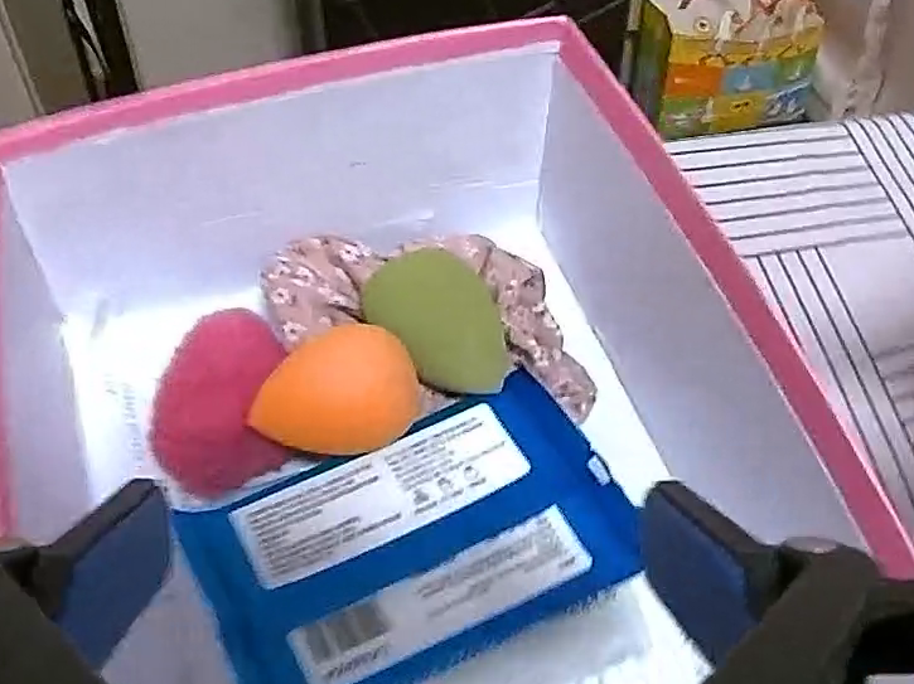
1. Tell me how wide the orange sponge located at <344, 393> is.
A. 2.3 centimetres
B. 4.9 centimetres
B
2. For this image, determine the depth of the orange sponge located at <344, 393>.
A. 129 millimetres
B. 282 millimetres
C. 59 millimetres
B
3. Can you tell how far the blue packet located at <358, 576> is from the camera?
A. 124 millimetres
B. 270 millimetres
B
